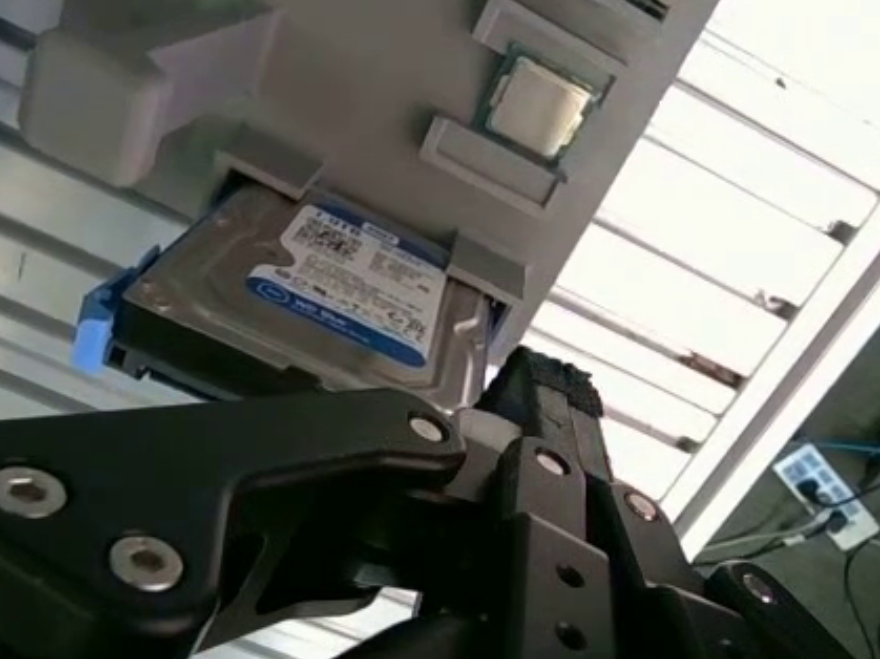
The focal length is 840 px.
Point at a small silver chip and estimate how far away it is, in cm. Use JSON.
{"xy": [536, 108], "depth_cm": 31.4}
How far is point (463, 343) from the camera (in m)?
0.286
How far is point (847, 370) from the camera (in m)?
1.301
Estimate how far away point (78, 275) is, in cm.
37.7
